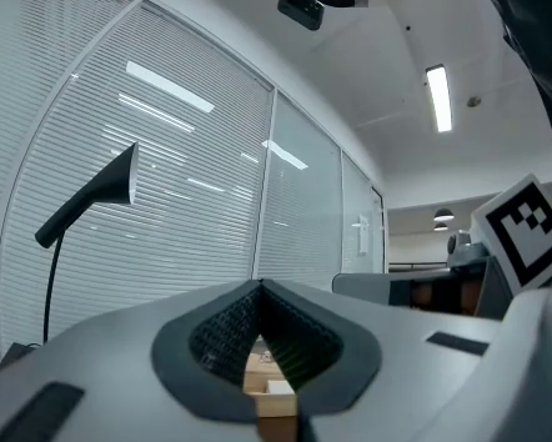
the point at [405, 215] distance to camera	3598 millimetres
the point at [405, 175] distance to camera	3259 millimetres
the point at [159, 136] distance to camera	623 millimetres
